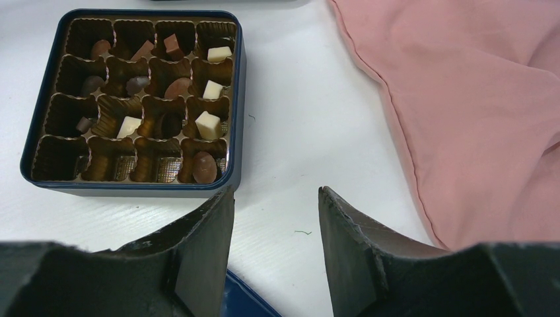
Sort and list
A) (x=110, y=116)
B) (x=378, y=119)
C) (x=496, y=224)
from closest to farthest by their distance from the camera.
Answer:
(x=496, y=224) → (x=110, y=116) → (x=378, y=119)

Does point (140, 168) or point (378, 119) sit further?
point (378, 119)

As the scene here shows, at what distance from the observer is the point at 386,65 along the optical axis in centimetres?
32.1

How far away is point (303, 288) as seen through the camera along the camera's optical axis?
27.1 centimetres

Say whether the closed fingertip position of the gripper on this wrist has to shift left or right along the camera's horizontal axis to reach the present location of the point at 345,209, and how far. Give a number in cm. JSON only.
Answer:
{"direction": "right", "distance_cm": 2.7}

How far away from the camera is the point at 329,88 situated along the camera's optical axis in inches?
13.03

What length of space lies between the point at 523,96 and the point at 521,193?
100 mm

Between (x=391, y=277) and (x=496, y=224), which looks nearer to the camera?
(x=391, y=277)

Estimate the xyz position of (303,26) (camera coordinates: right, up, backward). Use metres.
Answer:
(0.031, 0.166, -0.355)

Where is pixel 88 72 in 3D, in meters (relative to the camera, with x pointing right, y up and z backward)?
(-0.202, 0.093, -0.301)

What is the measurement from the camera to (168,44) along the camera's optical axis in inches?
11.89

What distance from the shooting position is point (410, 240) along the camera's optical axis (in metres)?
0.079

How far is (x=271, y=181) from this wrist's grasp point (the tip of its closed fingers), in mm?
151

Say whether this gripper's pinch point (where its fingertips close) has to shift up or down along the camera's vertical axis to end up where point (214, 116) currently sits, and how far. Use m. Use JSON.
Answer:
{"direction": "up", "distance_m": 0.059}

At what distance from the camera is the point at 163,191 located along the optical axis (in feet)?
0.835

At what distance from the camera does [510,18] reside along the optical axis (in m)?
0.300

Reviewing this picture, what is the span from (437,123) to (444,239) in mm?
118

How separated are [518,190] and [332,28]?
0.858 feet

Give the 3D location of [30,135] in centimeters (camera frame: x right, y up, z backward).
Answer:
(-21.8, 2.1, -24.8)

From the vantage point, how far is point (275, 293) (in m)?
0.270

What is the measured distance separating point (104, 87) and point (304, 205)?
23.0 centimetres

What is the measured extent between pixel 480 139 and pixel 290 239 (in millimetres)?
218

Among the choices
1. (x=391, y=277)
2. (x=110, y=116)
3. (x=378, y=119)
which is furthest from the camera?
(x=378, y=119)

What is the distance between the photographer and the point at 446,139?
0.296m

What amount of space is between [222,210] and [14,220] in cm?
30.2

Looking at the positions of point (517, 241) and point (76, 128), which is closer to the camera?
point (517, 241)

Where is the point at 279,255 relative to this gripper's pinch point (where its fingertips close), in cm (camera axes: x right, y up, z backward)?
(0.2, -7.8, -13.0)
